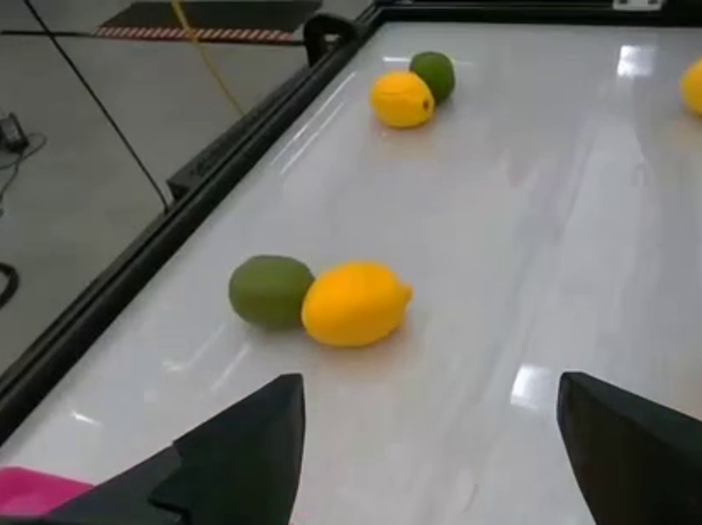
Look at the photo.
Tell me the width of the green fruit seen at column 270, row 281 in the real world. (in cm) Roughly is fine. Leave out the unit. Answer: 5
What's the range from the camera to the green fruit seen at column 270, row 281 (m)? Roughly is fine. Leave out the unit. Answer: 0.36
